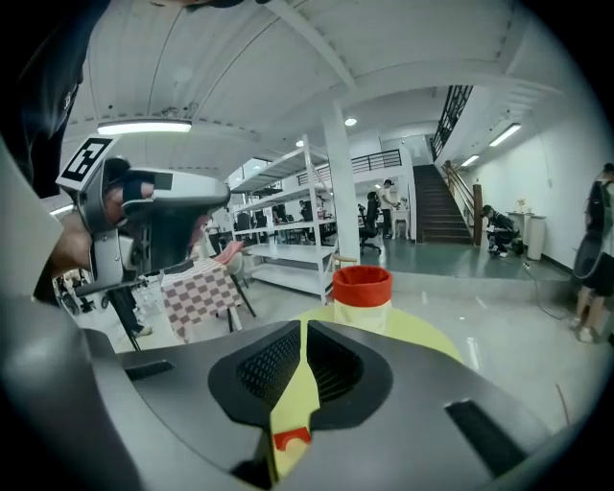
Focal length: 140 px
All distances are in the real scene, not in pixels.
What's the distance between point 398,219 and point 402,287?
2.37 meters
Which has more distance from the camera: point 402,287 or point 187,150?
point 187,150
Point 342,166 nearer to the lens than point 187,339? Answer yes or no.
no
Point 196,231 is how far from the camera?
0.14 meters
Point 426,239 from point 187,339, distance?
4.21 meters
How far are point 342,166 and point 187,150 from each other?
2.90 meters
How far into the scene is point 398,219, counting from the camera?
3.26 meters
